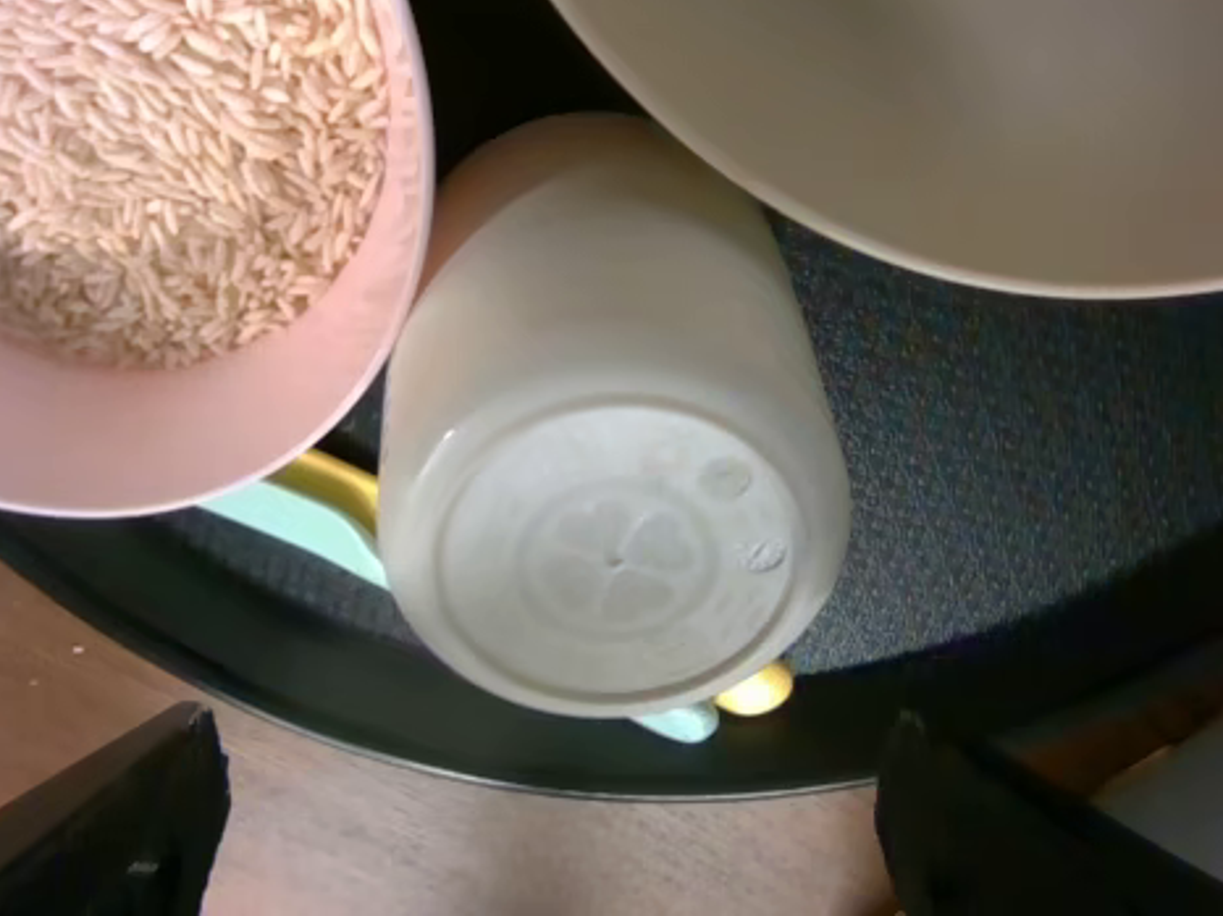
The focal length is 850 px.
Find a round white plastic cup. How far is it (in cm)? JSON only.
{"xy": [615, 492], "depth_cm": 9.8}
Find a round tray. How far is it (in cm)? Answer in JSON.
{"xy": [1121, 458], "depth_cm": 19.2}
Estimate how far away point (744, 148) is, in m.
0.114
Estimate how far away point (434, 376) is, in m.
0.109
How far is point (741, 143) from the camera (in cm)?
11.5
